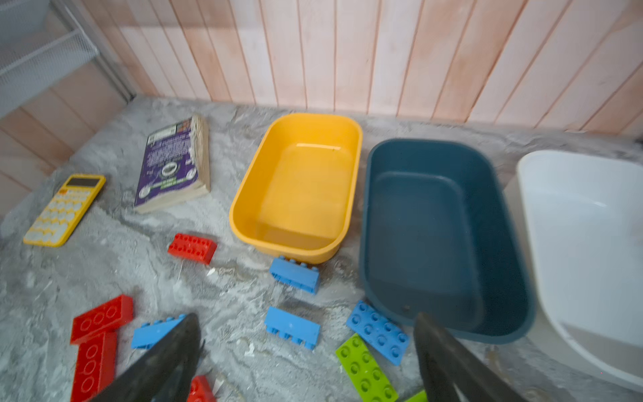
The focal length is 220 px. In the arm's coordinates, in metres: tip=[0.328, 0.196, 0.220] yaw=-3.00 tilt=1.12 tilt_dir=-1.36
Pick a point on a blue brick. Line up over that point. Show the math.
Blue brick: at (378, 331)
Where the gripper would land: (328, 358)
Error right in the image ≈ 0.060 m
Error up in the image ≈ 0.021 m
Image right, in the arm's axes = (cos(yaw), sin(yaw)) = (cos(-3.00), sin(-3.00)) = (-0.990, -0.141)
Image up, in the arm's axes = (-sin(yaw), cos(yaw)) = (0.141, -0.990)
Move = error right * image right + error up * image up = 0.060 * (-0.990, -0.141) + 0.021 * (0.141, -0.990) = (-0.056, -0.029) m
Target = tip + move = (0.328, 0.196) + (-0.056, -0.029) = (0.272, 0.167) m
Length of the move = sqrt((-0.056)^2 + (-0.029)^2) = 0.063 m
Lined up before moving (within 0.02 m)? 0.063 >= 0.02, so no
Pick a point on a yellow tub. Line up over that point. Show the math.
Yellow tub: at (291, 207)
Where the gripper would land: (328, 358)
Error right in the image ≈ -0.047 m
Error up in the image ≈ 0.195 m
Image right, in the arm's axes = (cos(yaw), sin(yaw)) = (cos(-3.00), sin(-3.00)) = (-0.990, -0.141)
Image up, in the arm's axes = (-sin(yaw), cos(yaw)) = (0.141, -0.990)
Move = error right * image right + error up * image up = -0.047 * (-0.990, -0.141) + 0.195 * (0.141, -0.990) = (0.074, -0.186) m
Target = tip + move = (0.328, 0.196) + (0.074, -0.186) = (0.402, 0.010) m
Length of the move = sqrt(0.074^2 + (-0.186)^2) = 0.200 m
Lined up before moving (within 0.02 m)? 0.200 >= 0.02, so no
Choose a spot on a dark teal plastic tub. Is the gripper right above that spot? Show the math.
Dark teal plastic tub: at (440, 258)
Where the gripper would land: (328, 358)
Error right in the image ≈ 0.159 m
Error up in the image ≈ 0.101 m
Image right, in the arm's axes = (cos(yaw), sin(yaw)) = (cos(-3.00), sin(-3.00)) = (-0.990, -0.141)
Image up, in the arm's axes = (-sin(yaw), cos(yaw)) = (0.141, -0.990)
Move = error right * image right + error up * image up = 0.159 * (-0.990, -0.141) + 0.101 * (0.141, -0.990) = (-0.143, -0.122) m
Target = tip + move = (0.328, 0.196) + (-0.143, -0.122) = (0.185, 0.074) m
Length of the move = sqrt((-0.143)^2 + (-0.122)^2) = 0.188 m
Lined up (within 0.02 m)? 0.188 >= 0.02, so no
